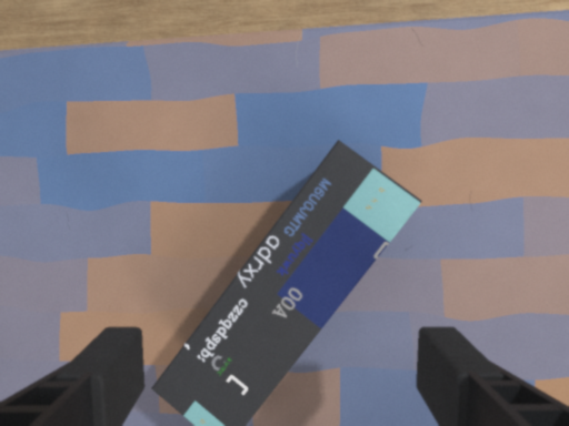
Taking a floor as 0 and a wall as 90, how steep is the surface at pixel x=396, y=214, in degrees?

0°

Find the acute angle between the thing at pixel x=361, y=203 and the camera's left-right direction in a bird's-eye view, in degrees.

53°

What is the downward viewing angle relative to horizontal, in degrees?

83°

